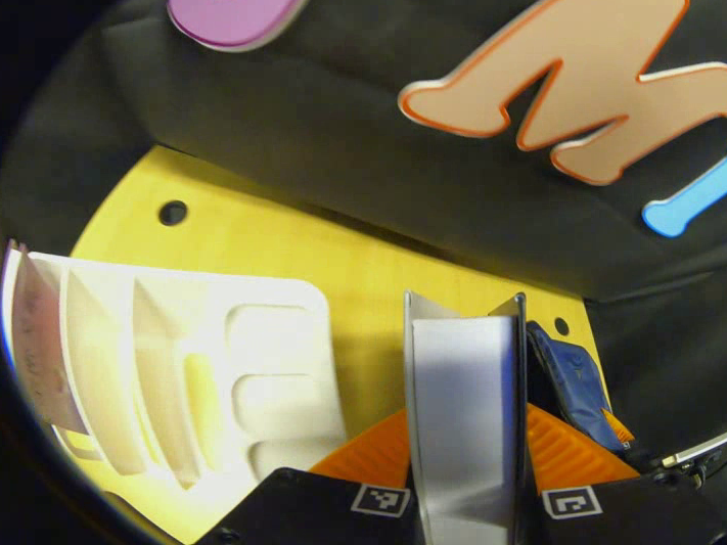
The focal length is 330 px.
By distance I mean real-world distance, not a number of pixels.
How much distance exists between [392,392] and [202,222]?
0.40m

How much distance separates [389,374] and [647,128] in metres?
0.49

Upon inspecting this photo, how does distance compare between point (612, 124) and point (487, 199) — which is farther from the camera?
point (487, 199)

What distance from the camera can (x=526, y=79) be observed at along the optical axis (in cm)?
21.0

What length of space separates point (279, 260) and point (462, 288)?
0.34 meters

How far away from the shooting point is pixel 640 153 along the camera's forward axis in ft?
0.80

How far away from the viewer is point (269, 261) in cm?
48.2

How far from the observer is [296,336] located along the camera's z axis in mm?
293

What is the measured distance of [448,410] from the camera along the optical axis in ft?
0.30

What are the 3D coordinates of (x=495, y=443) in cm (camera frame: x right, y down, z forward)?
(3.6, 6.1, 8.3)

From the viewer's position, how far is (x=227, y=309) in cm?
27.9

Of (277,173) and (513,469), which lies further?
(277,173)

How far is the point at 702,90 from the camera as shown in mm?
134

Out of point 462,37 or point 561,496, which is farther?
point 462,37

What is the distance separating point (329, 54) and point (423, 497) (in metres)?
0.34

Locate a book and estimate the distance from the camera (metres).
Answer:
(464, 443), 0.086 metres

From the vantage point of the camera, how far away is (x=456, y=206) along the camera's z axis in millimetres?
417

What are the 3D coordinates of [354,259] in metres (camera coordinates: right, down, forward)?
(-0.016, -0.024, 0.538)
